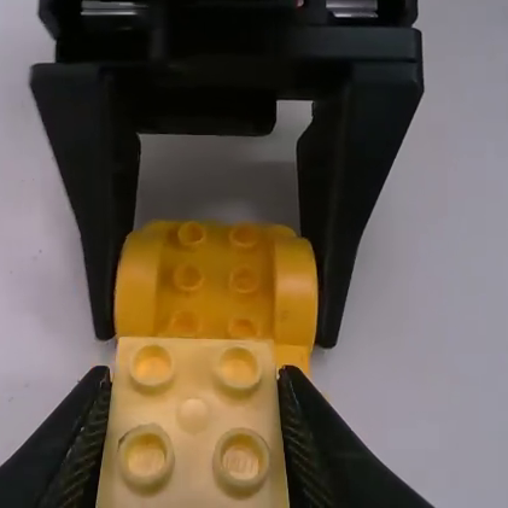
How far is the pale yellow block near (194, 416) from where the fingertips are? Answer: 5mm
